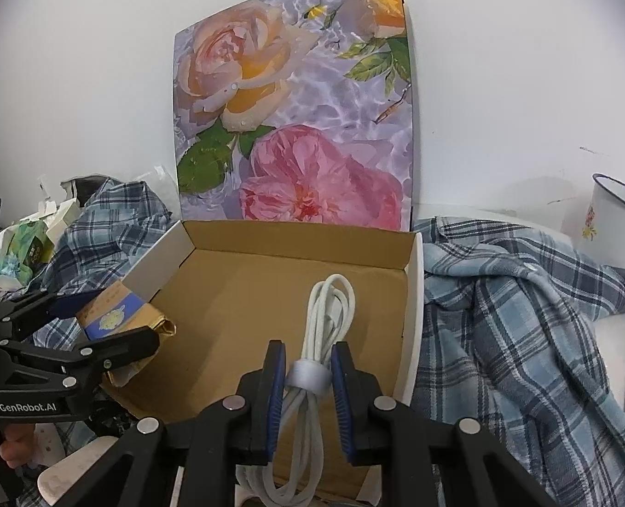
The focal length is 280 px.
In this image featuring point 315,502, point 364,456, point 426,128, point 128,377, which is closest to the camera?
point 364,456

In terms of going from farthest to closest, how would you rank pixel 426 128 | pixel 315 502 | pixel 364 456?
pixel 426 128 > pixel 315 502 > pixel 364 456

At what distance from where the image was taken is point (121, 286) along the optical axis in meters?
0.19

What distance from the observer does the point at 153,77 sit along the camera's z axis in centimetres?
35.3

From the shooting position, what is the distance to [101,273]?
287 mm

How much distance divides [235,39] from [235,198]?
0.20 meters

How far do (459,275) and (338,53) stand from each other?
22.6 cm

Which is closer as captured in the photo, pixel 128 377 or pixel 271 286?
pixel 128 377

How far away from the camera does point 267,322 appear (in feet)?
0.69

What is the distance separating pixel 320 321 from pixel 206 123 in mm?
293

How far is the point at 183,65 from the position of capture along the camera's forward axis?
28.8cm

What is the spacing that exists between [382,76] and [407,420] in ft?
0.85

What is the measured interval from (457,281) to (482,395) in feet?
0.30

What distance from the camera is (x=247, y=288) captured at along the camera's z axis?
241mm

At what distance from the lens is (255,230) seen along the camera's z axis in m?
0.26

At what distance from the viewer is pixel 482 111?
26.4 cm

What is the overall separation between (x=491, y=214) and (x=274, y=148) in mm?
284

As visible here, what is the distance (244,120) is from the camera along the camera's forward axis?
28.4 cm

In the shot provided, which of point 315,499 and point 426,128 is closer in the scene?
point 315,499

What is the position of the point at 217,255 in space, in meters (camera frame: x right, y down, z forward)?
(-0.100, 0.001, 0.287)

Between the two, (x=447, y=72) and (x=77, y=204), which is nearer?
(x=447, y=72)

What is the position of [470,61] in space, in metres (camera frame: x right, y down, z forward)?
(0.184, -0.228, 0.235)

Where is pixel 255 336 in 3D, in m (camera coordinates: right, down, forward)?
(-0.042, 0.061, 0.200)
